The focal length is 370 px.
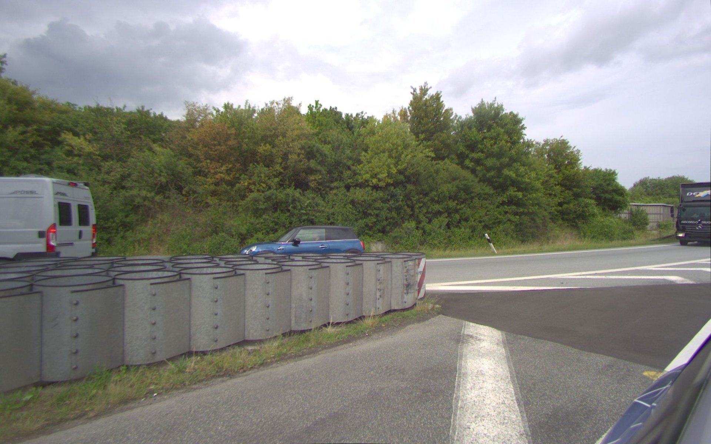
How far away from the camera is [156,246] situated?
16555mm

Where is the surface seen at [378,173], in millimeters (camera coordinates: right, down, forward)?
(1536, -2356, 20178)

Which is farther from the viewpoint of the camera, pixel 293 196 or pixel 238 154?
pixel 238 154

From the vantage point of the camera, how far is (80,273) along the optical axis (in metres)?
3.95

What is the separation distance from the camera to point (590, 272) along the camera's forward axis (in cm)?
1026

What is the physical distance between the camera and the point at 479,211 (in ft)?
71.6

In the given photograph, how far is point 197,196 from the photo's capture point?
1910 cm

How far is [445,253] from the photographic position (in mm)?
16739

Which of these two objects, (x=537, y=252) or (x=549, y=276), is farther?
(x=537, y=252)

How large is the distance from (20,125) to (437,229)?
71.0 ft

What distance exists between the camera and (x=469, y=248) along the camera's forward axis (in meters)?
17.9

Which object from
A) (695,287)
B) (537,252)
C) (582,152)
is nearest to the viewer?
(695,287)

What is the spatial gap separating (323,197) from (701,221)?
73.4 feet

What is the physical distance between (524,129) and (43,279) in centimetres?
2523

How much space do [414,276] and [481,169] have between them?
15.5 meters

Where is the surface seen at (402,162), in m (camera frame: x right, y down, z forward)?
(2.90, -2.94, 20.51)

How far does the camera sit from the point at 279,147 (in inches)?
768

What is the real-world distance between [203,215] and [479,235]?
1537cm

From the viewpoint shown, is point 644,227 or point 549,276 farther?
point 644,227

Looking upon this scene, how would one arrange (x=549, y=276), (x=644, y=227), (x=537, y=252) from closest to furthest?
(x=549, y=276), (x=537, y=252), (x=644, y=227)

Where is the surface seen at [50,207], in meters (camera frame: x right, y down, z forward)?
(-6.59, -0.23, 8.08)

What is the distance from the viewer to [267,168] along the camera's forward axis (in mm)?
19126

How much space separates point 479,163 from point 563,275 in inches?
578
